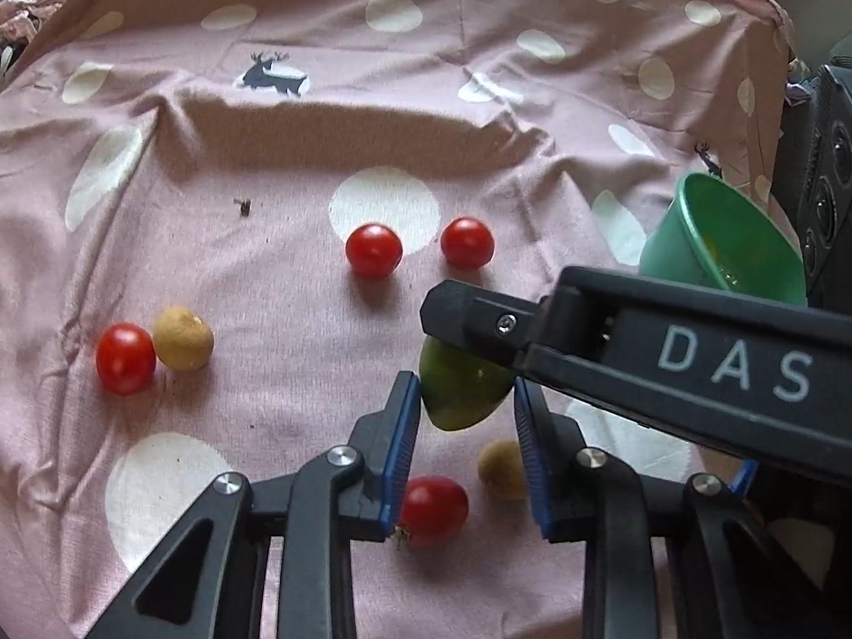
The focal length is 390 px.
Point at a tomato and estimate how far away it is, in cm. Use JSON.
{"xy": [374, 252], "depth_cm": 17.8}
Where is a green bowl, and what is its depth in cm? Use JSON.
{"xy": [713, 237], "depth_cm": 29.6}
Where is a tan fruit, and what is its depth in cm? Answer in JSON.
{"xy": [182, 340], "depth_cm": 11.7}
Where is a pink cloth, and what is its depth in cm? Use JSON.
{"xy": [507, 78], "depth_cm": 37.0}
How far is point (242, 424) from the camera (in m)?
0.128
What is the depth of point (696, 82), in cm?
47.7
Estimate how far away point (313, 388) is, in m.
0.149
